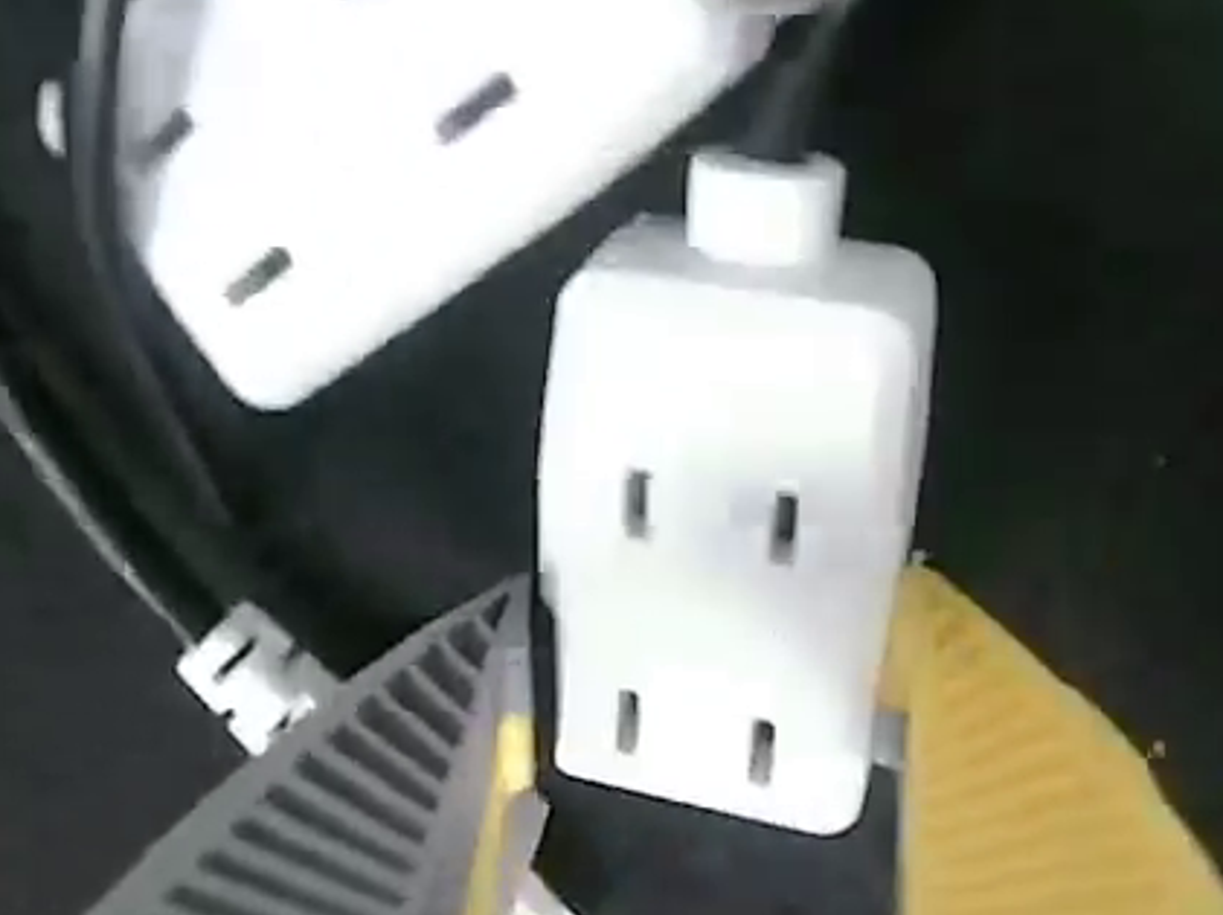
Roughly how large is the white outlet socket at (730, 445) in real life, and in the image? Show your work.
Actual span ≈ 5.6 cm
Edge pixels: (686, 804), (766, 164)
Span in pixels = √((766 − 686)² + (804 − 164)²) = 645 px
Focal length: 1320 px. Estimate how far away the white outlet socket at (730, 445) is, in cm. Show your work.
Distance from the camera = focal length × actual span ÷ span in pixels = 1320 × 5.6 ÷ 645 = 11.5 cm
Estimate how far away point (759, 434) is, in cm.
10.4
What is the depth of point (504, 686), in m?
0.111
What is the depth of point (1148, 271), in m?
0.116
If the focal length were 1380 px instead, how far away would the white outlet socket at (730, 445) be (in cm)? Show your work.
Distance from the camera = focal length × actual span ÷ span in pixels = 1380 × 5.6 ÷ 645 = 12.0 cm
